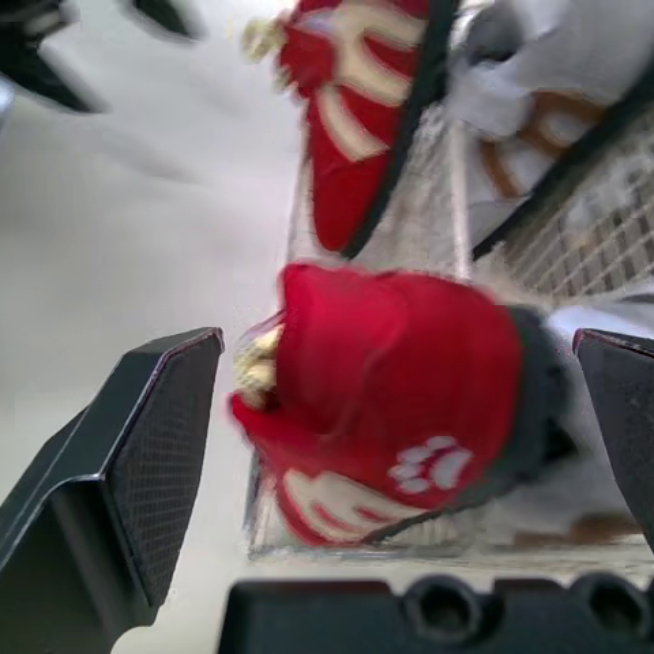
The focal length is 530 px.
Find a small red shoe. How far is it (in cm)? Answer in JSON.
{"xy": [401, 412], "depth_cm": 10.7}
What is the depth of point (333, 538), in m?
0.156
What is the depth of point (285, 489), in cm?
15.3
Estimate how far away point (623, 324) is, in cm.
12.9
